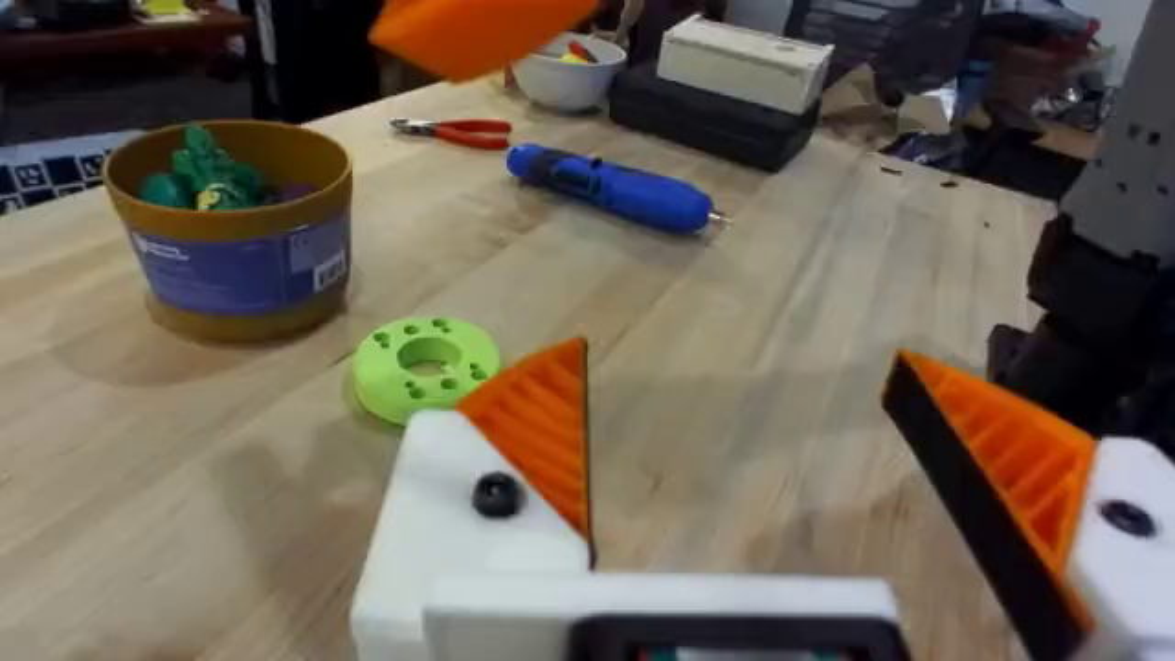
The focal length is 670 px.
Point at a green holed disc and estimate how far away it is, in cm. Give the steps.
Pixel: (426, 358)
Endpoints: (354, 387), (491, 340)
Size in the image = sqrt((491 - 354)^2 + (387 - 340)^2) = 145 px
True size: about 8.8 cm
Depth = focal length * true size / size in the image = 670 * 8.8 / 145 = 40.7 cm
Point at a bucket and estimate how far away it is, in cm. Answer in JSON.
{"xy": [246, 268], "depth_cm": 38.3}
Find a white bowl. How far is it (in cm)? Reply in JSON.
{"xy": [564, 85], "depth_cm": 81.6}
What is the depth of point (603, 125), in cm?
84.4
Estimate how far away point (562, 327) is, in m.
0.482
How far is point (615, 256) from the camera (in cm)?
57.7
